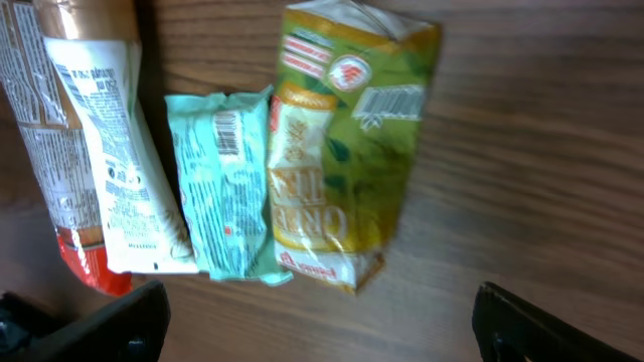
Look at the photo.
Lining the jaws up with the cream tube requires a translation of one hundred twenty-two millimetres left and sixty-five millimetres up.
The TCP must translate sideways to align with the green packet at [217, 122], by fifty-eight millimetres left.
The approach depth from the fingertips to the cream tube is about one hundred sixteen millimetres.
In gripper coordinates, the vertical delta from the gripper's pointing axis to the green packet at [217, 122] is twenty-four millimetres up.
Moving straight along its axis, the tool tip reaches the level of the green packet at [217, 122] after one hundred ten millimetres.
